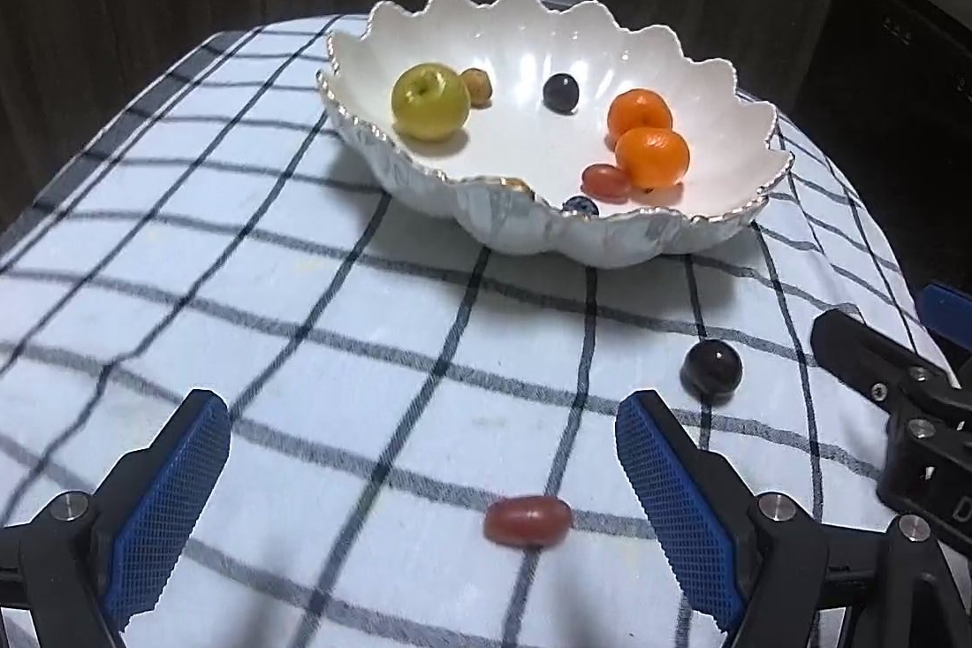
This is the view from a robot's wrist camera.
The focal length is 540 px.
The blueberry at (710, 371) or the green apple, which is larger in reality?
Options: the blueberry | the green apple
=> the green apple
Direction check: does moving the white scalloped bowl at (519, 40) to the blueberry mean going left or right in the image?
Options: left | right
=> right
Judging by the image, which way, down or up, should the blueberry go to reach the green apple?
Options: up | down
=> up
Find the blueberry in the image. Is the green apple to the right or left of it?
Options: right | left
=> left
